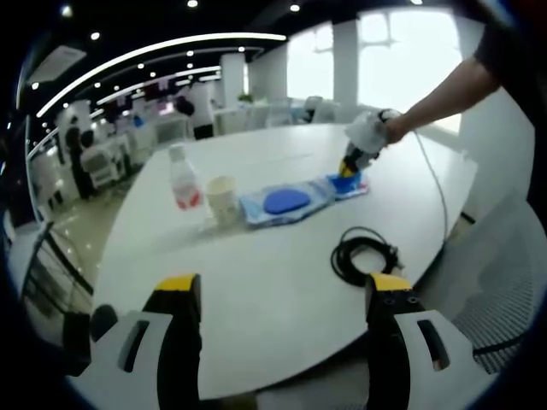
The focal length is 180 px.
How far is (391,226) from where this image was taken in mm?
342

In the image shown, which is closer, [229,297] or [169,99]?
[229,297]

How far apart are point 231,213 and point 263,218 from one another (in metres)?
0.07

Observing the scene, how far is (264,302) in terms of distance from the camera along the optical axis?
222mm

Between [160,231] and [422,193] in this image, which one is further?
[422,193]

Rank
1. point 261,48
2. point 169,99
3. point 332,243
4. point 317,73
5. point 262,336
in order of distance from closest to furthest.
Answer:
1. point 262,336
2. point 332,243
3. point 169,99
4. point 317,73
5. point 261,48

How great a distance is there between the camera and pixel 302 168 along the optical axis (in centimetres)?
59.4

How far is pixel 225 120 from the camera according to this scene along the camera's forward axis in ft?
9.33

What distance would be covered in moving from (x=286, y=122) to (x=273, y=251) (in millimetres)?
2714

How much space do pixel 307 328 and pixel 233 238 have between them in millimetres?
208

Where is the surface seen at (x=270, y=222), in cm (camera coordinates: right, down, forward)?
(-2.0, 4.3, 35.7)

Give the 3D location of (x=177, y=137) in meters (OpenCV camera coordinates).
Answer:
(-1.270, -0.783, 1.882)

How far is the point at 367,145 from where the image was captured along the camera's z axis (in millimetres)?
309

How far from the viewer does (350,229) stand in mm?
343

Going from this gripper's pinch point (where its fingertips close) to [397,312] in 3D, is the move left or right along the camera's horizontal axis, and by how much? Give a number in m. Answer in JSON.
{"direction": "right", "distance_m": 0.058}

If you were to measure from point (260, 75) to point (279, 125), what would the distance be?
4.01 m

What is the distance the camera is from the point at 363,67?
6.987 ft

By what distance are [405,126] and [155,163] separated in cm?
96.6

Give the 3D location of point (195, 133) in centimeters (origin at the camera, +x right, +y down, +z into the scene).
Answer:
(-133.5, -105.0, 249.1)

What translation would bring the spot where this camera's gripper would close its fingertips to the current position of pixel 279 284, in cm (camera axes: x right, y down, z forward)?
(0.2, 7.3, 12.5)

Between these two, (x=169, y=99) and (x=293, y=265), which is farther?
(x=169, y=99)

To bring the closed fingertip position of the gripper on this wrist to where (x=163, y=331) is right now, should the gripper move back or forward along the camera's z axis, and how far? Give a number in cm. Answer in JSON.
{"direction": "back", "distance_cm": 7.3}

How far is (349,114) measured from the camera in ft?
5.25

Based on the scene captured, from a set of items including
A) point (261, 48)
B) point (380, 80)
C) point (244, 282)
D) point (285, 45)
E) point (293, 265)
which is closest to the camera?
point (244, 282)

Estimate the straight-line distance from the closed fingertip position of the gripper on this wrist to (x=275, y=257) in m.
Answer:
0.17

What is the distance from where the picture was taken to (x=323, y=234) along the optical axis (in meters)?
0.34

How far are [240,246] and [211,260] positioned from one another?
5.9 cm
